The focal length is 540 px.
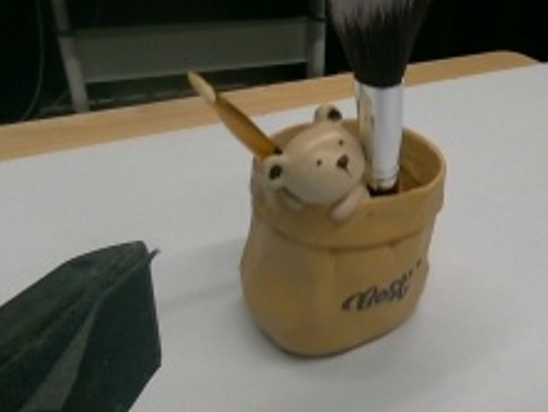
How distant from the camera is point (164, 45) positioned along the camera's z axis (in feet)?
5.587

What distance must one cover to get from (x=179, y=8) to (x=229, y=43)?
17.5 centimetres

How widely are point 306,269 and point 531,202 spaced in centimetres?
20.1

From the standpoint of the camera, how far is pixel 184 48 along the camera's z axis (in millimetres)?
1726

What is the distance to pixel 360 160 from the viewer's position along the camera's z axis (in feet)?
0.583

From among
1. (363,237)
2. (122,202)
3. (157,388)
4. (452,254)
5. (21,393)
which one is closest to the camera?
(21,393)

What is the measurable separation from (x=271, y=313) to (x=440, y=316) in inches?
3.25

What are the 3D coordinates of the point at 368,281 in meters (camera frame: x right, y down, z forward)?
(0.037, 0.029, 0.204)

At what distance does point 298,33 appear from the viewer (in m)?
1.825

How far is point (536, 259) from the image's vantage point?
27.9 centimetres

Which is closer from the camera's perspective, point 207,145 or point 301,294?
point 301,294

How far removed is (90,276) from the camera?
0.079m

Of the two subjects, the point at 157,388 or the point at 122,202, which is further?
the point at 122,202

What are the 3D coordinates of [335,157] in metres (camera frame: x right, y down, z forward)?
(0.020, -0.015, 0.171)

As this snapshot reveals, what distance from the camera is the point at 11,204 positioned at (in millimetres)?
328

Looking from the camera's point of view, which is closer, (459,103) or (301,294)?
(301,294)

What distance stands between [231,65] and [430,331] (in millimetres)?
1657

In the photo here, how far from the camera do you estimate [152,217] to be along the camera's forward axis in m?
0.316

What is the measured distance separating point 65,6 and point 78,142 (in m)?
1.259

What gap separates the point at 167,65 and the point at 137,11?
0.556 feet

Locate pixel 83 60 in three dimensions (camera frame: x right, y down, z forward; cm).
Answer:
(-52.1, -40.3, 164.0)

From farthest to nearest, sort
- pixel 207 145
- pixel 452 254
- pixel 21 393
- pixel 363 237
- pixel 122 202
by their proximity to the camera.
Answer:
1. pixel 207 145
2. pixel 122 202
3. pixel 452 254
4. pixel 363 237
5. pixel 21 393

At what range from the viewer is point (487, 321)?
241 mm
